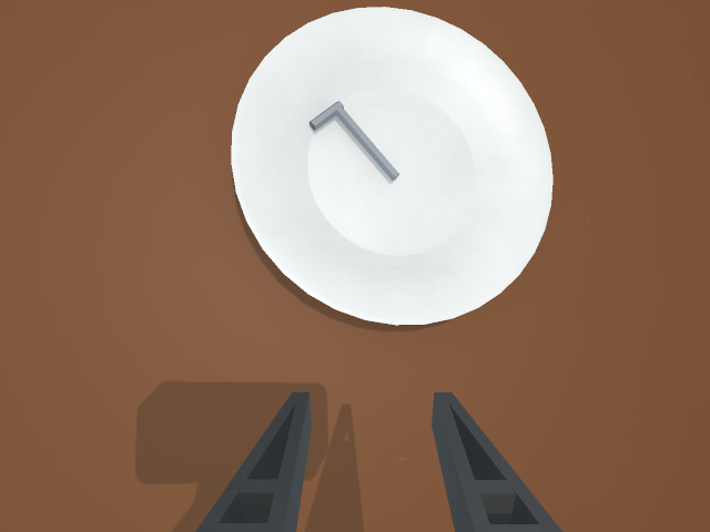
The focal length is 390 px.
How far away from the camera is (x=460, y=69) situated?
0.764ft

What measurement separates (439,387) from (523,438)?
5.8cm

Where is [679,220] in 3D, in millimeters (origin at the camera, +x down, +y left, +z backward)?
(-31, -221, -264)

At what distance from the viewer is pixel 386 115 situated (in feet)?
0.759

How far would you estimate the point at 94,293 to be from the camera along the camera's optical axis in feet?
0.636

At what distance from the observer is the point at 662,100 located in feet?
0.905

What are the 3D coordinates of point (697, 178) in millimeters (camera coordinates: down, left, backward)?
(-61, -240, -272)

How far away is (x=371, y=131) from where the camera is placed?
228mm

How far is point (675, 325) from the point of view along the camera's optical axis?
0.826 ft

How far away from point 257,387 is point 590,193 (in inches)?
9.40

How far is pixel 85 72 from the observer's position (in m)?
0.208

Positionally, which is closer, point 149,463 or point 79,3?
point 149,463

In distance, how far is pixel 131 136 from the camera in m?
0.207

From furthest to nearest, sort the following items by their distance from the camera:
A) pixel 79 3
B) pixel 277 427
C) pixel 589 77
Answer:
1. pixel 589 77
2. pixel 79 3
3. pixel 277 427

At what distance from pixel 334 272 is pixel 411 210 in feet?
0.200

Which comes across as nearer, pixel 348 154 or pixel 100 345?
pixel 100 345

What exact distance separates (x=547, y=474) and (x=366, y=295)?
0.489ft
